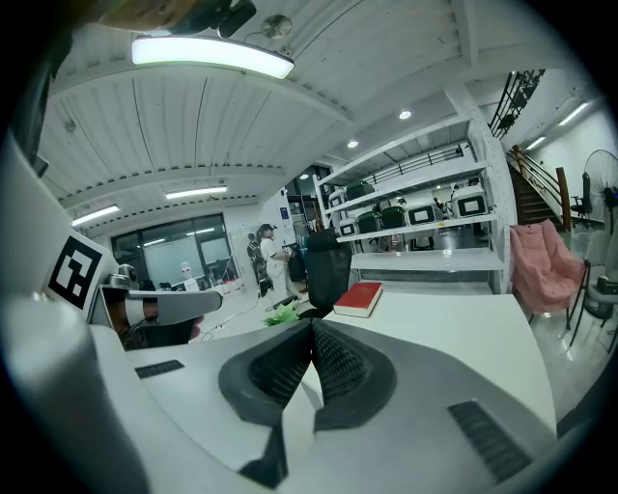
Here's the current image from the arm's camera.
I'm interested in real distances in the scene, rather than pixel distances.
[request] For the log: distance between the spot at (312, 235) and the spot at (304, 214)? No need to be exact. Tell me briefly.
[reply] roughly 5.6 m
[request] Quick sanity check: the spot at (229, 284) more than 8.5 m out from the camera? (yes/no)
[reply] no
[request] Depth estimate for the spot at (278, 134), please. No need to be exact. Answer in a sentence.
[reply] I'd say 2.1 m.
[request] Range to the spot at (312, 235)? No need to be exact. Answer in a sentence.
[reply] I'd say 1.3 m.
[request] how far behind the spot at (369, 266), depth-wise, is the spot at (252, 221)? No need to be exact. Tell me briefly.
[reply] By about 3.1 m.
[request] Compute the depth of the spot at (304, 214) in camera coordinates. No need to be exact. Answer in a sentence.
[reply] It's about 6.8 m away.
[request] Give me the direct distance from the spot at (369, 266) to the spot at (278, 134). No need to be exact. Answer in a sentence.
[reply] They're about 2.5 m apart.
[request] I need the actual distance from the spot at (252, 221) to the spot at (207, 288), not the on-screen one. No need to be exact. Tell me briefly.
[reply] 2.6 m
